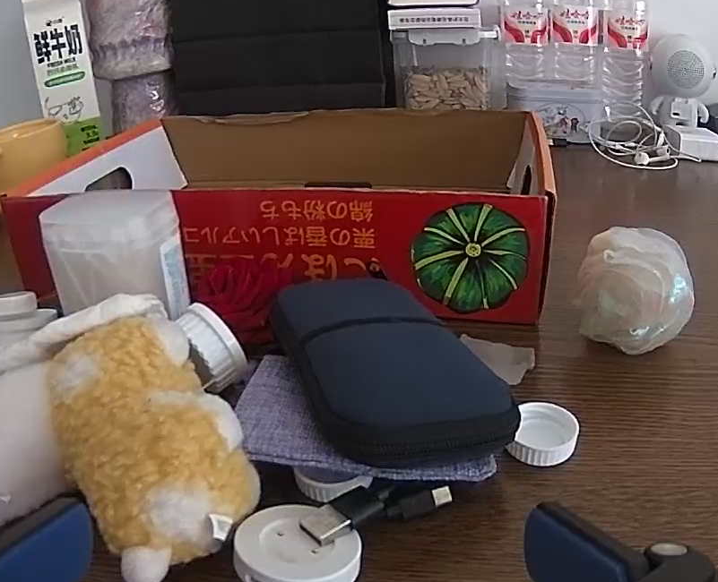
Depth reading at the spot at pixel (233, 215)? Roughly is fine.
35 cm
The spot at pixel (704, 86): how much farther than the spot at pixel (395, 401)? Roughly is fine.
49 cm
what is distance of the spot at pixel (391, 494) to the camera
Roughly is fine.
22 cm
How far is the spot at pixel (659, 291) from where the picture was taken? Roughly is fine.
28 cm
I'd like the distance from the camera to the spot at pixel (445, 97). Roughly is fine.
73 cm
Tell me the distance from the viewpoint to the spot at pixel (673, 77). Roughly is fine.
72 cm
